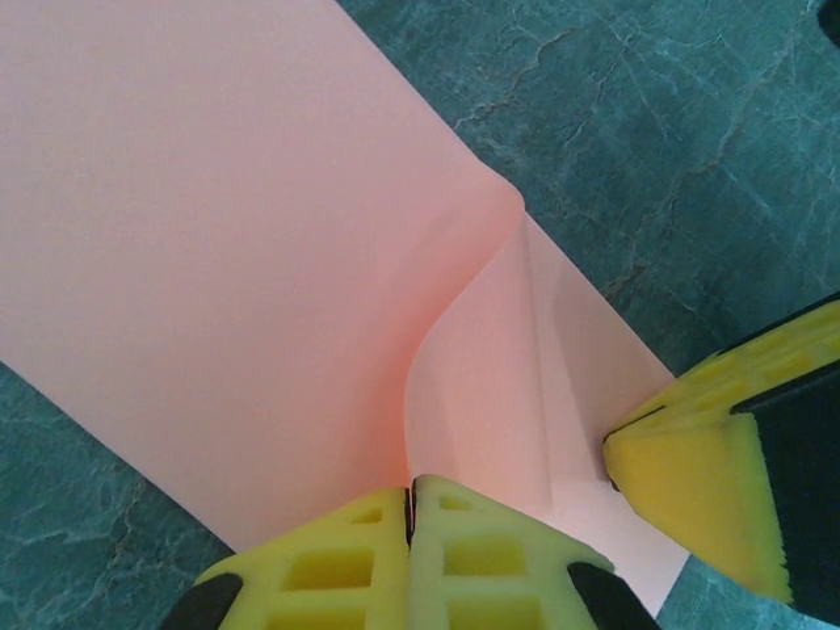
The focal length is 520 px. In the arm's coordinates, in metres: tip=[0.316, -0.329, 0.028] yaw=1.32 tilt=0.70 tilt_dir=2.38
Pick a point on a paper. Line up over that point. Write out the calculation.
Paper: pixel (236, 236)
Where the gripper would land: (397, 494)
Offset right in the image ≈ -0.033 m
Offset up in the image ≈ 0.051 m
Image right, in the arm's axes = (cos(yaw), sin(yaw)) = (cos(1.32), sin(1.32)) = (0.248, 0.969)
Image up, in the arm's axes = (-sin(yaw), cos(yaw)) = (-0.969, 0.248)
Move = offset right * image right + offset up * image up = -0.033 * (0.248, 0.969) + 0.051 * (-0.969, 0.248) = (-0.058, -0.019) m
Goal = tip + move = (0.316, -0.329) + (-0.058, -0.019) = (0.258, -0.348) m
Distance to move = sqrt((-0.058)^2 + (-0.019)^2) = 0.061 m
Already lined up (within 0.02 m)? 0.061 >= 0.02, so no
